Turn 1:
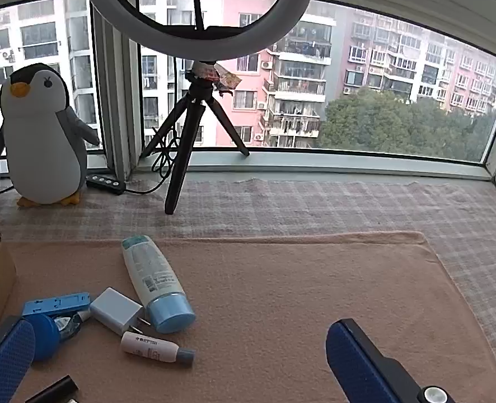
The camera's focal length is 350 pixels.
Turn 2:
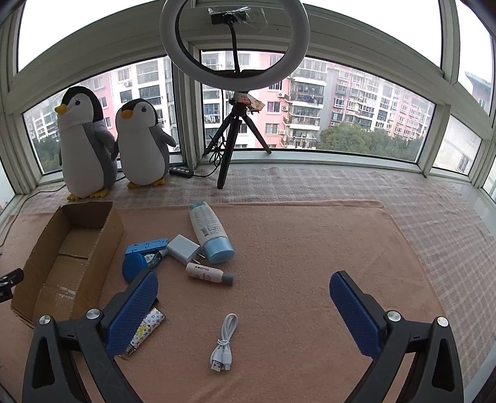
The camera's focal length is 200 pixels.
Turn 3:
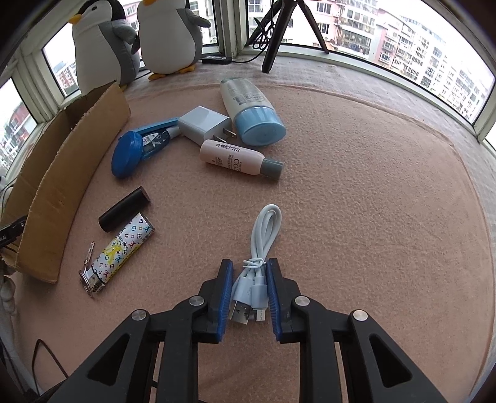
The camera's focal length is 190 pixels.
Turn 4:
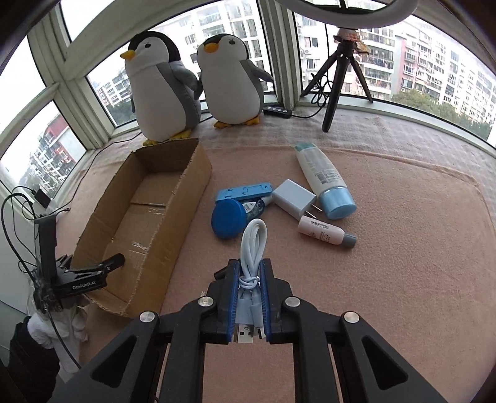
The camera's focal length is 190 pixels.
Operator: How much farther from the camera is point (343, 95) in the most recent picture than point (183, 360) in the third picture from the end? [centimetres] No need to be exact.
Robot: 19 centimetres
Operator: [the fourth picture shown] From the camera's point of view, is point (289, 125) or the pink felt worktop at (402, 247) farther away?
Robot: point (289, 125)
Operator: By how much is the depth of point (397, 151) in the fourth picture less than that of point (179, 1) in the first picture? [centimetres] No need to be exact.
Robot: 18 centimetres
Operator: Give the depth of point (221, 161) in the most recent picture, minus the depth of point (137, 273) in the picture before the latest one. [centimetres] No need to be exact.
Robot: 20 centimetres
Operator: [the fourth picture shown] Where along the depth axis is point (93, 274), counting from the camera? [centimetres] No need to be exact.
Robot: 17 centimetres
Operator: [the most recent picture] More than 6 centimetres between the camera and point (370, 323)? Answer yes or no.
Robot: yes
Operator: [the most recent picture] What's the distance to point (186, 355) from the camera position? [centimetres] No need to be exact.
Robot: 5 centimetres
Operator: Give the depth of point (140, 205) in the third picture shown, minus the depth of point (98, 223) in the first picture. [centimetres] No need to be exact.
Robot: -31 centimetres
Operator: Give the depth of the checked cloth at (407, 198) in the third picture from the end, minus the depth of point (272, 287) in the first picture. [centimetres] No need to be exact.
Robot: 7 centimetres
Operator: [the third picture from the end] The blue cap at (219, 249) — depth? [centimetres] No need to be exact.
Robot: 29 centimetres
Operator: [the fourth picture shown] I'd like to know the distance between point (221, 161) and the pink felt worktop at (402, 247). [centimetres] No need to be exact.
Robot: 31 centimetres
